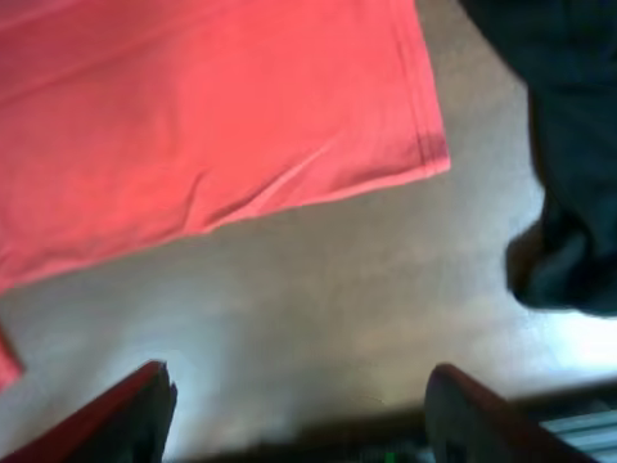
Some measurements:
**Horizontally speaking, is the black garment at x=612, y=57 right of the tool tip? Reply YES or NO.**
YES

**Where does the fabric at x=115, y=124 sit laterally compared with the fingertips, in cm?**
Probably 13.0 centimetres to the left.

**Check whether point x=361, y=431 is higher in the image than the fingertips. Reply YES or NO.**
NO.

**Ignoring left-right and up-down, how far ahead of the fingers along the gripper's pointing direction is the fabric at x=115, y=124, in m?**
0.223 metres along the approach axis.

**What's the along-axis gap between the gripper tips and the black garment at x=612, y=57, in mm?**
Around 165 millimetres forward.

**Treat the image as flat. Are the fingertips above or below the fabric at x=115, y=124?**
In the image, the fingertips are below the fabric at x=115, y=124.

